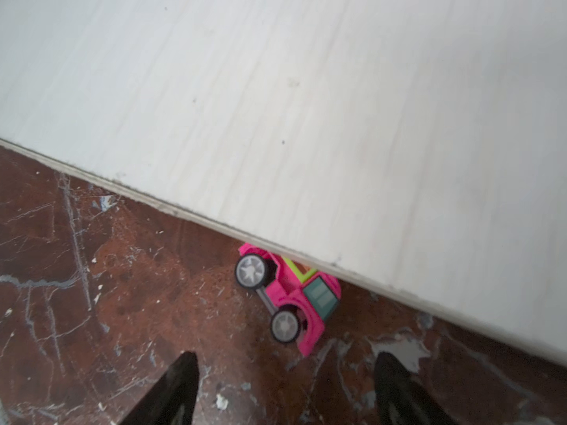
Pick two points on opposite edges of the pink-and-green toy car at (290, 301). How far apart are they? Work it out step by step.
Physical size ≈ 4.0 cm
Edge pixels: (234, 272), (326, 320)
Size in pixels = √((326 − 234)² + (320 − 272)²) = 104 px
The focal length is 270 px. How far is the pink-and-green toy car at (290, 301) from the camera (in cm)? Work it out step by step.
Depth = focal length × physical size / size in pixels = 270 × 4.0 / 104 = 10.4 cm
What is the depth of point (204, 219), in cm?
7.2
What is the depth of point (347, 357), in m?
0.113
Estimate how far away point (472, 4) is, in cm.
7.3
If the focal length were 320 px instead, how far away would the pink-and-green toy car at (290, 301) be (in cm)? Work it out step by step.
Depth = focal length × physical size / size in pixels = 320 × 4.0 / 104 = 12.3 cm
